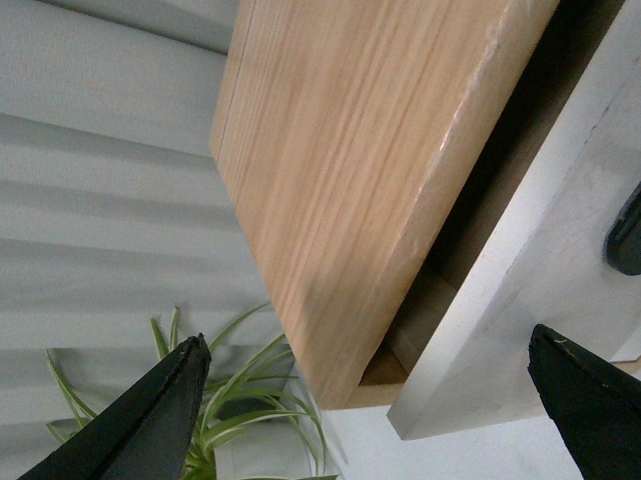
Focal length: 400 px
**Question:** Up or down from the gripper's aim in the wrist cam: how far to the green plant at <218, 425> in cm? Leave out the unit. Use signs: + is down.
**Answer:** 34.2

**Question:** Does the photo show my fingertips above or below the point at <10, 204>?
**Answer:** below

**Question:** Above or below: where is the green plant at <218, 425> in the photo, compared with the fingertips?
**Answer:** below

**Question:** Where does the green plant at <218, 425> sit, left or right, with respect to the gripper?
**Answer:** left

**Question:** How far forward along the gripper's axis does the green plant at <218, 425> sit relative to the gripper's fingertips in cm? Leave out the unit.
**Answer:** 21.7

